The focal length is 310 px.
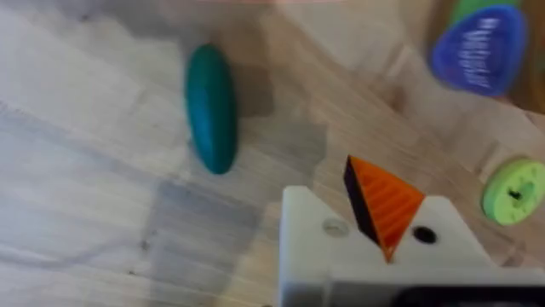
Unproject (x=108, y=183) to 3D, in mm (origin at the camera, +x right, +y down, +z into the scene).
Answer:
(-116, 19, 223)

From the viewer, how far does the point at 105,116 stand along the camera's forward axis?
0.21m

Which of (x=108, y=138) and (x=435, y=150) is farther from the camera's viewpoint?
(x=435, y=150)

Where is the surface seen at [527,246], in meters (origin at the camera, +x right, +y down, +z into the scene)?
(0.392, 0.136, 0.472)

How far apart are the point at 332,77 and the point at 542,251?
0.50 m

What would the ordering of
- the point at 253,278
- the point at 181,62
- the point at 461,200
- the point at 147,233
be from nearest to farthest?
the point at 181,62 → the point at 147,233 → the point at 253,278 → the point at 461,200

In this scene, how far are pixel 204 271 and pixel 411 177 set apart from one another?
23.0 centimetres

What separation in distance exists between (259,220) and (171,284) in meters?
0.09

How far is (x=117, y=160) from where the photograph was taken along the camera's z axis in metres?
0.22

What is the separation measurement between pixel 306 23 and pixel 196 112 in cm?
10.6

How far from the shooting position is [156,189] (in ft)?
0.78

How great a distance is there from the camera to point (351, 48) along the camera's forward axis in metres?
0.25

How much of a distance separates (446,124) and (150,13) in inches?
11.42

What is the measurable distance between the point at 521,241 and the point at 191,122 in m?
0.52

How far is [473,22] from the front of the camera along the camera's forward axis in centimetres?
22.0

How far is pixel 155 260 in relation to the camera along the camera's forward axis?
0.26 metres

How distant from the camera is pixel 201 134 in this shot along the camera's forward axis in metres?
0.20

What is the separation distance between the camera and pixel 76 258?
0.772 ft

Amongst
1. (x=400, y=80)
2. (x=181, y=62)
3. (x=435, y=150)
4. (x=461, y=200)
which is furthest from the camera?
(x=461, y=200)

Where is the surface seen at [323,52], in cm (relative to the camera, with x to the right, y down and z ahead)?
(4.1, -8.1, 24.0)

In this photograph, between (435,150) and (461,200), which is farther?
(461,200)

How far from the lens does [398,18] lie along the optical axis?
0.824ft

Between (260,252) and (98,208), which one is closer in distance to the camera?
(98,208)
